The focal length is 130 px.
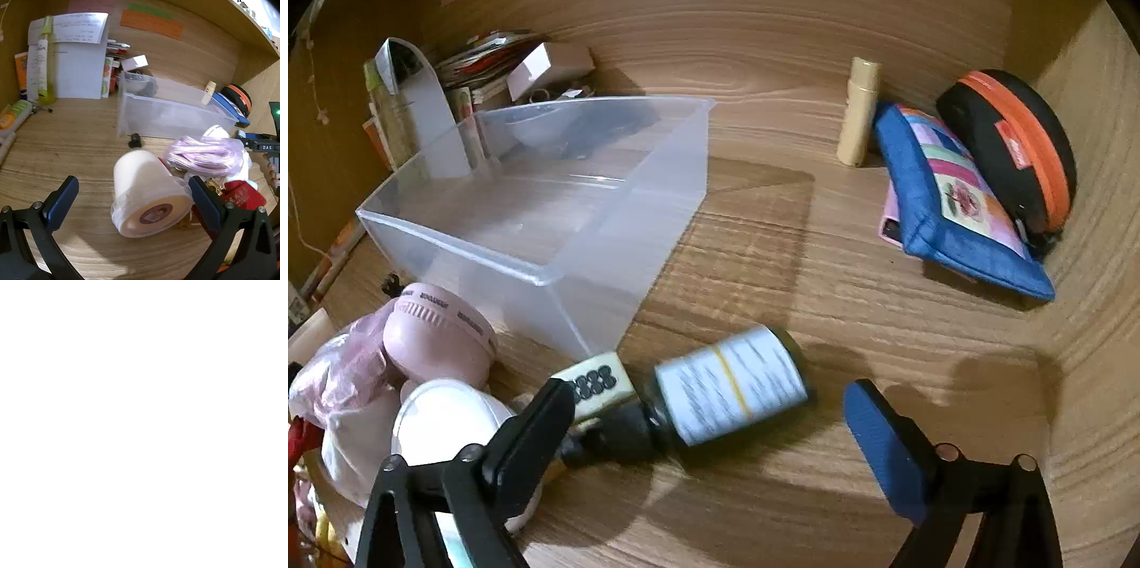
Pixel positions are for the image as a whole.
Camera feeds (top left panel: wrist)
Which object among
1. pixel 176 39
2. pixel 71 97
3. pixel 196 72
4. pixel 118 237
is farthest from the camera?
pixel 196 72

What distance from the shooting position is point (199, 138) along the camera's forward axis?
0.19 metres

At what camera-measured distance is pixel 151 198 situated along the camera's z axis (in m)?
0.08

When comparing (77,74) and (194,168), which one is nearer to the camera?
(194,168)

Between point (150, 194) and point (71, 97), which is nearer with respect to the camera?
point (150, 194)

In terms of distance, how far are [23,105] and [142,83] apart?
0.28 meters

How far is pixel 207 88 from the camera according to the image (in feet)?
1.49

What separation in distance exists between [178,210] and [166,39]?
18.46 inches

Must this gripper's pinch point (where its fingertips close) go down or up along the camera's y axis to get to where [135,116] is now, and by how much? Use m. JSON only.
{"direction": "up", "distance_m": 0.067}

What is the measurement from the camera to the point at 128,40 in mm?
330

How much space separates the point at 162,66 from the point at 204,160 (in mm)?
387

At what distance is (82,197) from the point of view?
129mm

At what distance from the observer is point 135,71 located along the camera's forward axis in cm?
34.1

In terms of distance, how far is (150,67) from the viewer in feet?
1.33

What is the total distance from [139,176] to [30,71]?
1.108 feet

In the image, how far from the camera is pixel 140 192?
89 mm

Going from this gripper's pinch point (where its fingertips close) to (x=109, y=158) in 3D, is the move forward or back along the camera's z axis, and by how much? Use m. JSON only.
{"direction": "forward", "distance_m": 0.052}

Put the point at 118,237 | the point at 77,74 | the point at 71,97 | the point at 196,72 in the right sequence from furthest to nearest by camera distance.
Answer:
the point at 196,72 → the point at 71,97 → the point at 77,74 → the point at 118,237

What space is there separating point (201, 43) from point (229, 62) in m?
0.17

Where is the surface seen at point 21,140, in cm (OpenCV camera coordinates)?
(-20.0, 0.1, 15.8)

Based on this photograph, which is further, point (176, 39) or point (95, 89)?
point (176, 39)

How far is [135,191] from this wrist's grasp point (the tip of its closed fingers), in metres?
0.04

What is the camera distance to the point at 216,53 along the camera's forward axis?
0.38 m

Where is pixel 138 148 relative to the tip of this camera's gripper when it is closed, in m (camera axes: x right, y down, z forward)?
(0.004, -0.021, 0.081)

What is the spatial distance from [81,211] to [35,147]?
12.8cm

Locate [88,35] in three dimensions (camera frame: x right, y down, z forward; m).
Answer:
(-0.096, -0.202, 0.180)

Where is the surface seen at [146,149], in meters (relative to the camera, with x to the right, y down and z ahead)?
(0.011, 0.016, 0.213)
